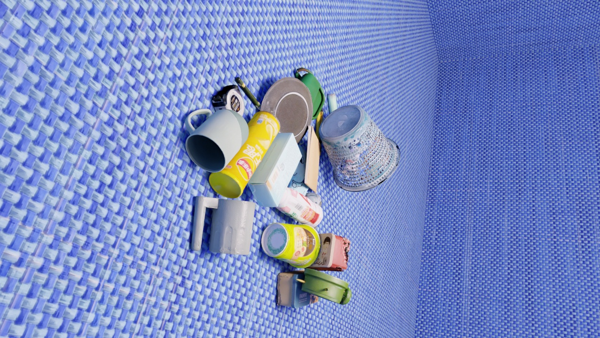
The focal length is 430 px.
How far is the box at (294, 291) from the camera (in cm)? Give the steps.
Edges: (276, 297), (318, 297)
Real size ≈ 11.2 cm
Size in pixels = 318 - 276 = 42 px
Depth = focal length · real size / size in pixels = 430 · 11.2 / 42 = 114.7 cm
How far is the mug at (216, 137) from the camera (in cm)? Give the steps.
Edges: (186, 139), (247, 139)
Real size ≈ 11.4 cm
Size in pixels = 247 - 186 = 61 px
Depth = focal length · real size / size in pixels = 430 · 11.4 / 61 = 80.4 cm
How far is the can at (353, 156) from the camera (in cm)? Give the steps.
Edges: (355, 140), (349, 175)
Real size ≈ 12.6 cm
Size in pixels = √((355 - 349)² + (175 - 140)²) = 36 px
Depth = focal length · real size / size in pixels = 430 · 12.6 / 36 = 150.5 cm
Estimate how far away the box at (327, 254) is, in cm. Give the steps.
Edges: (308, 267), (347, 266)
Real size ≈ 10.1 cm
Size in pixels = √((347 - 308)² + (267 - 266)²) = 39 px
Depth = focal length · real size / size in pixels = 430 · 10.1 / 39 = 111.4 cm
